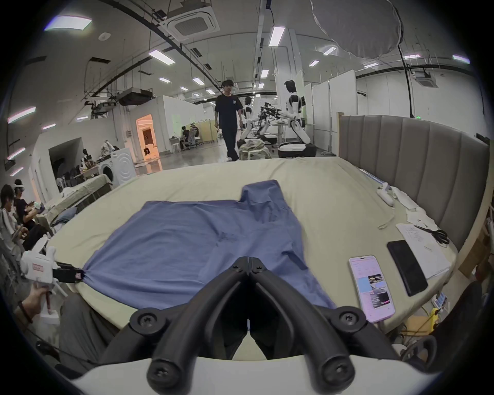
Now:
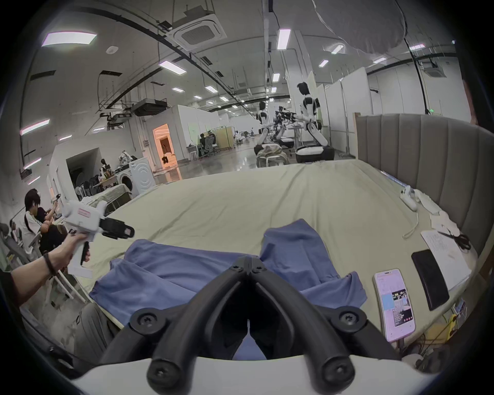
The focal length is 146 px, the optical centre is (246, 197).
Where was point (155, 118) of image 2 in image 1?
[140, 108]
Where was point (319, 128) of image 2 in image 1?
[302, 126]
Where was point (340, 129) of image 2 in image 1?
[324, 128]
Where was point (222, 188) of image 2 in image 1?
[203, 179]
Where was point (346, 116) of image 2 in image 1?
[331, 116]
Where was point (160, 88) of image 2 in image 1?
[147, 78]
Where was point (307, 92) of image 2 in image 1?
[294, 90]
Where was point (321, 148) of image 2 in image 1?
[303, 145]
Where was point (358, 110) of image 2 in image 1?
[342, 110]
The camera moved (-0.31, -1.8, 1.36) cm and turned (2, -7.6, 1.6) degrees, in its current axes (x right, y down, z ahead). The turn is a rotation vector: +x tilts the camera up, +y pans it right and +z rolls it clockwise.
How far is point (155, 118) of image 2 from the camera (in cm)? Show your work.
Match in image 1: (140, 108)
Lens distortion: too large to triangulate
Depth ≈ 606.0 cm
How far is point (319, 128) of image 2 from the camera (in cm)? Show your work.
Match in image 1: (302, 126)
Lens distortion: too large to triangulate
Depth ≈ 223.4 cm
